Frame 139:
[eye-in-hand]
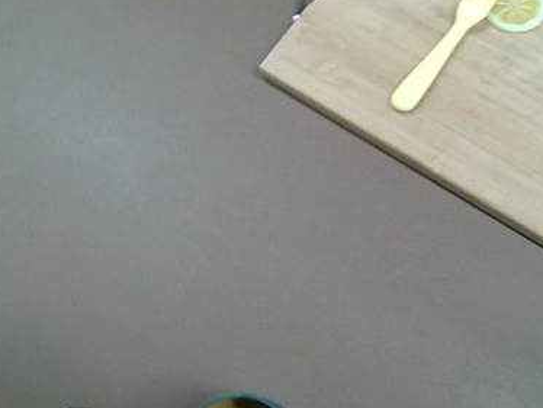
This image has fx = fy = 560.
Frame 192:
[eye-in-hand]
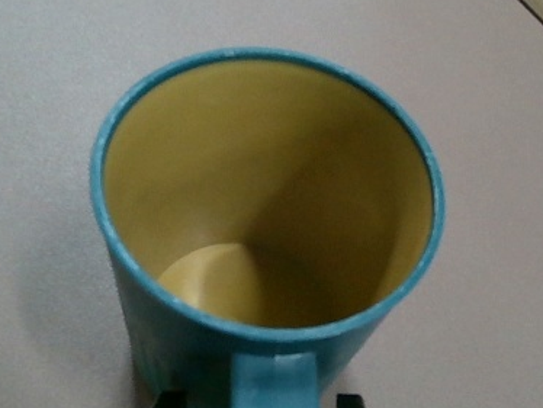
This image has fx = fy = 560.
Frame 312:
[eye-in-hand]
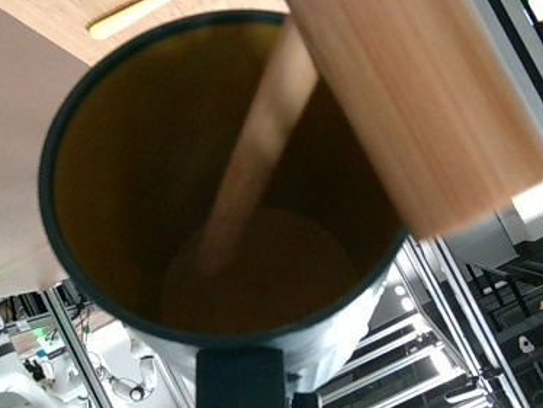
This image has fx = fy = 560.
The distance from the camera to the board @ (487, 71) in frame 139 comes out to five hundred one millimetres.
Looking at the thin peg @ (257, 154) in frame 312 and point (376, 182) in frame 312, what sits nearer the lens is the thin peg @ (257, 154) in frame 312.
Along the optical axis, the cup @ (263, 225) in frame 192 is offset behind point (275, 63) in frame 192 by sixty millimetres.
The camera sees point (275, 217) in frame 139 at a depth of four hundred ninety-two millimetres.
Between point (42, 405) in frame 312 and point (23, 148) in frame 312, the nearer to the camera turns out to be point (23, 148) in frame 312.
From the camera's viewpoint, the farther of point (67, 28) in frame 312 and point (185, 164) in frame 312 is point (67, 28) in frame 312.
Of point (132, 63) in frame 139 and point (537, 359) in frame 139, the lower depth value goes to point (537, 359) in frame 139.
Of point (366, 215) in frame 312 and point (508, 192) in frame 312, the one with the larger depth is point (366, 215) in frame 312.
